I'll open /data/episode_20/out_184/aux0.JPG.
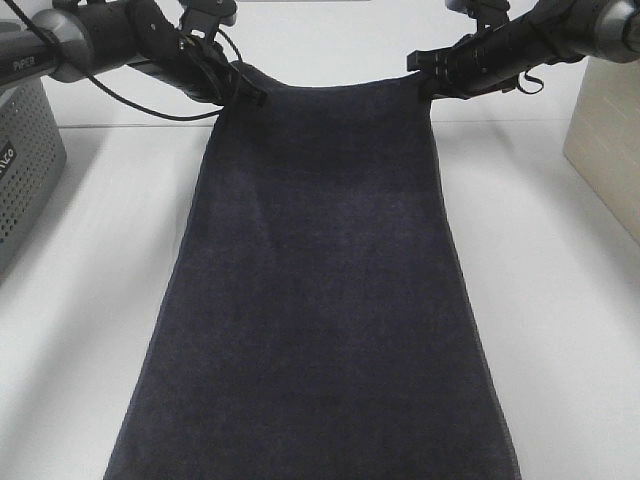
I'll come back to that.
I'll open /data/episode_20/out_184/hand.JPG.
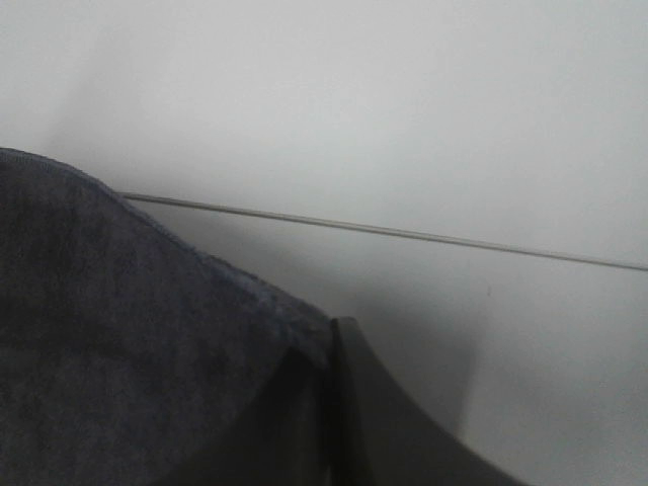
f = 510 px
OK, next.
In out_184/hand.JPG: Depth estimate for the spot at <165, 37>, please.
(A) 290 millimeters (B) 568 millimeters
(A) 290 millimeters

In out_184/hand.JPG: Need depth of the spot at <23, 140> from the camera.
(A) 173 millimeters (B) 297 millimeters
(B) 297 millimeters

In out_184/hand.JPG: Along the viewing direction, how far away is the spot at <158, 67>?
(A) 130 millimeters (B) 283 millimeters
(B) 283 millimeters

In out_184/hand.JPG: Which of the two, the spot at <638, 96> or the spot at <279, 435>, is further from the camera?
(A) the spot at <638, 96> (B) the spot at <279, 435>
(A) the spot at <638, 96>

